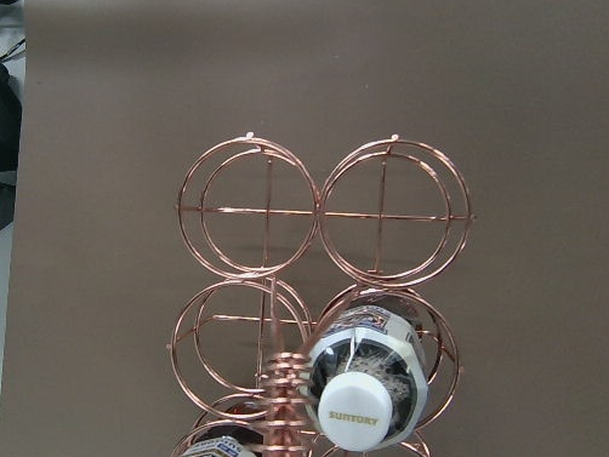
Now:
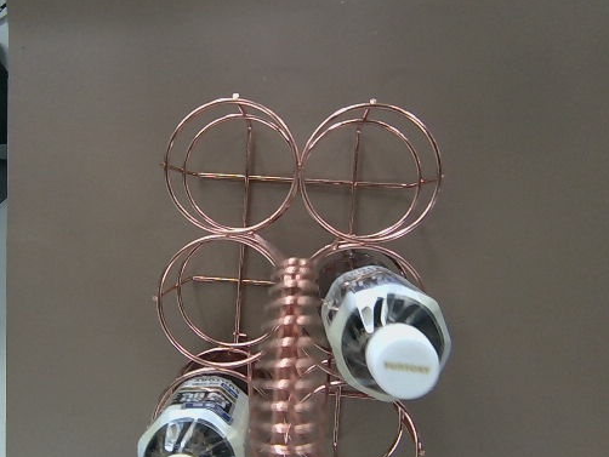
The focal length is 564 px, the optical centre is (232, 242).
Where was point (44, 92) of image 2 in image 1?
[55, 125]
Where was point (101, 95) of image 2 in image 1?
[108, 130]
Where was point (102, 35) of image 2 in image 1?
[113, 75]
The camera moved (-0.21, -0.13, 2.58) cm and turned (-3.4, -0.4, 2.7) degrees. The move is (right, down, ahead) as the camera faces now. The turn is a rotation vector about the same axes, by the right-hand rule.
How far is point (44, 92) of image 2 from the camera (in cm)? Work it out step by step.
Match in image 1: (55, 125)
Lens distortion: small
With the camera's turn undone = (55, 125) rotated by (3.4, 0.4, -2.7) degrees = (51, 98)
Disparity in x = 51 − 44 = 7 px, too small to triangulate
Estimated depth ≈ 48.9 cm
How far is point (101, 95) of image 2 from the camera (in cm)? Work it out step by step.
Match in image 1: (108, 130)
Lens distortion: small
With the camera's turn undone = (108, 130) rotated by (3.4, 0.4, -2.7) degrees = (105, 101)
Disparity in y = 101 − 95 = 6 px, too small to triangulate
Estimated depth ≈ 48.4 cm
